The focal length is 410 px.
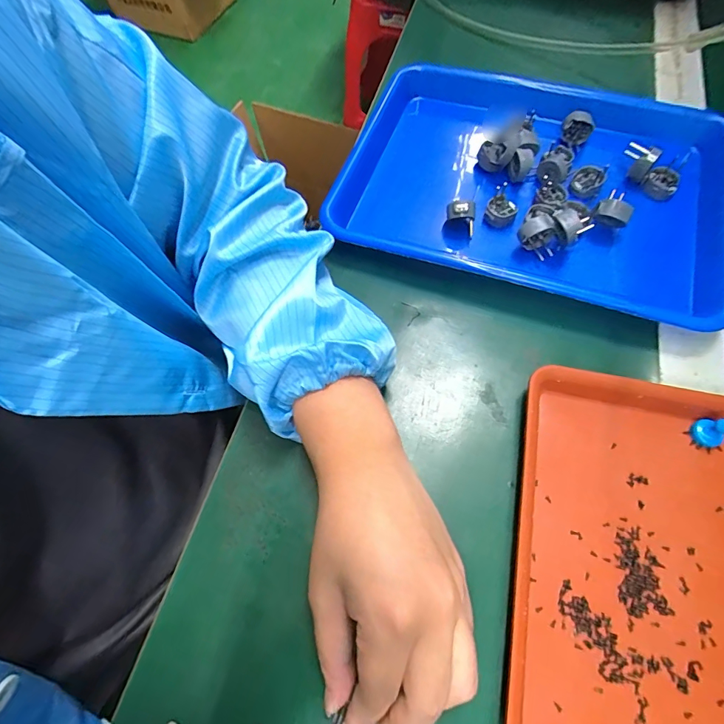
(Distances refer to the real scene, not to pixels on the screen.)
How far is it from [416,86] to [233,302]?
351 millimetres

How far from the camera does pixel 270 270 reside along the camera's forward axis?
0.281 meters

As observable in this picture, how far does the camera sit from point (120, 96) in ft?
0.757

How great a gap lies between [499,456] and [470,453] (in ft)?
0.065

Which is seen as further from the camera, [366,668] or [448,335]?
[448,335]

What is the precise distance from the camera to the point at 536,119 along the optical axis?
428 mm

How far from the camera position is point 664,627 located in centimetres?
24.2

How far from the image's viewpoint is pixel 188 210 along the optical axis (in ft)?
0.908

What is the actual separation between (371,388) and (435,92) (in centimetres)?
37.6

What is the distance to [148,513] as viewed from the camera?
31.8 cm

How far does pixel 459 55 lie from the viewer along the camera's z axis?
60.2 centimetres

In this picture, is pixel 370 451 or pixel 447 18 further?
pixel 447 18

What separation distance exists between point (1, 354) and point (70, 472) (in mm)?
96

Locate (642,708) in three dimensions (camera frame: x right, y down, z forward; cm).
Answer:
(15.4, 19.0, 22.7)

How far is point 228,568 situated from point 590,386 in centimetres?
27.8

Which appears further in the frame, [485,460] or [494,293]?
[494,293]

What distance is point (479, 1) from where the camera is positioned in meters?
0.600

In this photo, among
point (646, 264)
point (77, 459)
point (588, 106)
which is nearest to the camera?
point (77, 459)

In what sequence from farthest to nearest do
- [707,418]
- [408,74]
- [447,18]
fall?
[447,18] → [408,74] → [707,418]

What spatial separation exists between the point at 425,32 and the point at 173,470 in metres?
0.705

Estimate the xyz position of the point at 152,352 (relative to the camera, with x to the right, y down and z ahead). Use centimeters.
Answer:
(-12.6, -0.6, 24.9)

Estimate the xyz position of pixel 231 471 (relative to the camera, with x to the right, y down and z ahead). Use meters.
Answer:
(-0.095, 0.080, 0.300)

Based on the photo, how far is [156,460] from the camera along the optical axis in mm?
309
